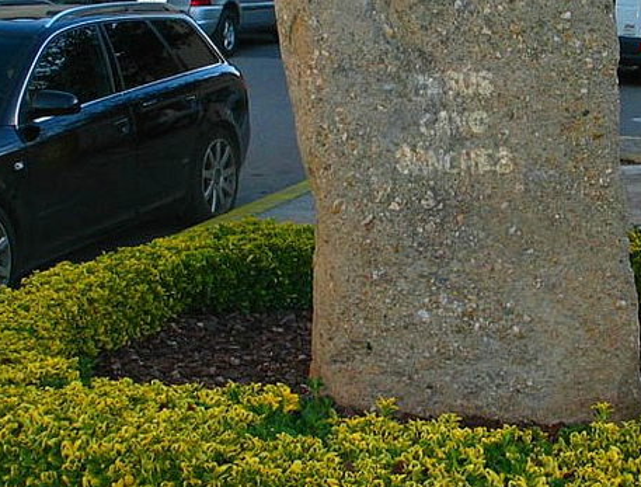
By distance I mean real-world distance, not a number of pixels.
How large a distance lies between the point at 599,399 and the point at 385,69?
4.05ft

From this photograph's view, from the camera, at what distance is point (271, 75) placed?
60.0 feet

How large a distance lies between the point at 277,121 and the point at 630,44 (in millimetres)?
7233

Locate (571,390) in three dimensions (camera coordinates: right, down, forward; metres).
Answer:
(0.79, 0.46, 4.22)

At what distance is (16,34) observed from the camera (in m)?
7.27

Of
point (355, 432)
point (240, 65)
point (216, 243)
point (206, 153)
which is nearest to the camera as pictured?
point (355, 432)

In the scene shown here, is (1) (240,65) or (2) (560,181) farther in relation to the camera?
(1) (240,65)

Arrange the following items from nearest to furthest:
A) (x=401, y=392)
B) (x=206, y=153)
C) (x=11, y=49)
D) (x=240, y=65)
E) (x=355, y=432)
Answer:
(x=355, y=432) → (x=401, y=392) → (x=11, y=49) → (x=206, y=153) → (x=240, y=65)

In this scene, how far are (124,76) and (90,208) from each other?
919 millimetres

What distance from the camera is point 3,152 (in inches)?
257

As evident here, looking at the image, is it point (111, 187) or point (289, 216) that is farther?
point (289, 216)

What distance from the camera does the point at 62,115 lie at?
703 cm

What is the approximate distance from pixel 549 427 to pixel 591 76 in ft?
3.61

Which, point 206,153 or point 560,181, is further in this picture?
point 206,153

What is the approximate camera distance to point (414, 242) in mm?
4157

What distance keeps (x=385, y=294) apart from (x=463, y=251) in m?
0.28

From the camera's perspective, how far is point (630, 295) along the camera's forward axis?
423 centimetres

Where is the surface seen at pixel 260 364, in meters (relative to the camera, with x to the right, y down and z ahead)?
(-0.22, 0.44, 5.07)

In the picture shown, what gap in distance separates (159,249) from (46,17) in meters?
2.20

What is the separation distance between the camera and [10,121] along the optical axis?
6.73 m

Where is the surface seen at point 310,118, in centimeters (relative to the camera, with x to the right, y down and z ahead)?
(-3, -39, 424)

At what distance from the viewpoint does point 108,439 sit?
3.53 metres

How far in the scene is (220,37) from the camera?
67.8 ft
